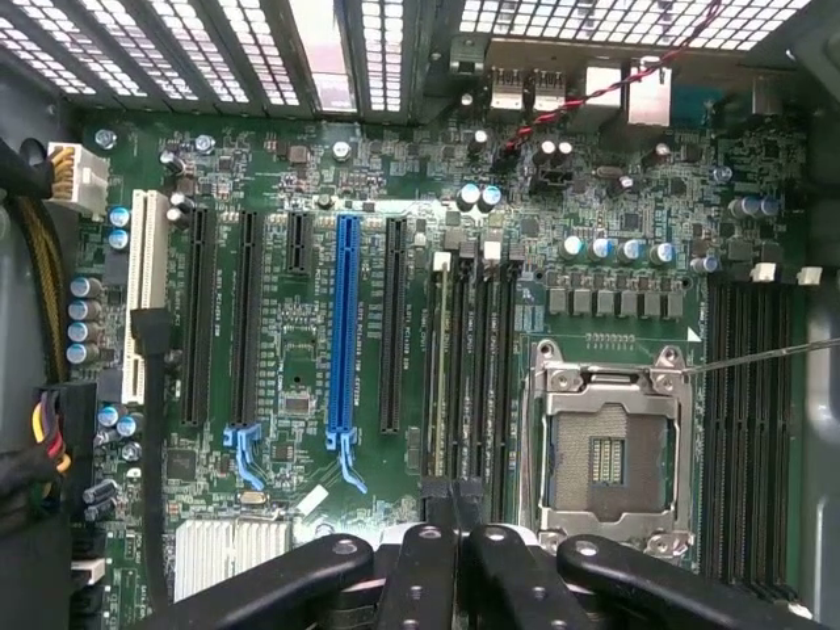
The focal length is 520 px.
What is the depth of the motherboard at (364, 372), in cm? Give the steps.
Actual size ≈ 32.0 cm
Edge pixels: (74, 370), (802, 377)
Size in the image = √((802 − 74)² + (377 − 370)²) = 728 px
Depth = focal length × actual size ÷ size in the image = 520 × 32.0 ÷ 728 = 22.9 cm
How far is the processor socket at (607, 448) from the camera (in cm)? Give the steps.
Actual size ≈ 6.9 cm
Edge pixels: (540, 448), (692, 450)
Size in the image = √((692 − 540)² + (450 − 448)²) = 152 px
Depth = focal length × actual size ÷ size in the image = 520 × 6.9 ÷ 152 = 23.6 cm
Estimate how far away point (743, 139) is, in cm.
23.4
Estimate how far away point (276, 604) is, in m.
0.083
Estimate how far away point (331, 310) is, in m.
0.222
